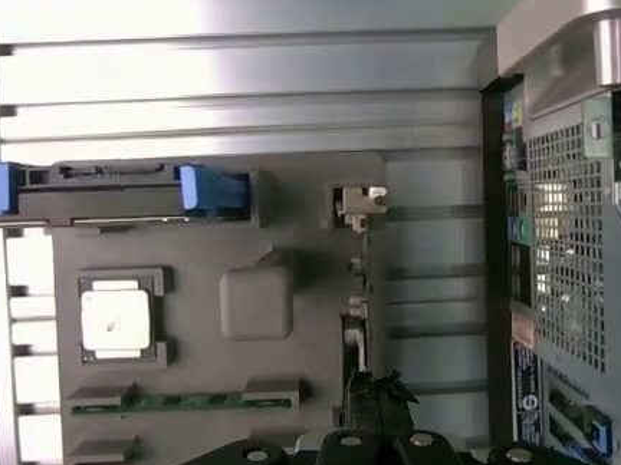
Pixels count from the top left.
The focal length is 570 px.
Q1. In the actual world, pixel 496,174 is how far from the grey moulded plastic holder located at 256,303? Answer in m. A rough figure will do. Reply in plain English.
A1. Just about 0.20 m.

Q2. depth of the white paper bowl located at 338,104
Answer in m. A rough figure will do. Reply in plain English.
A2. I don't see a white paper bowl.

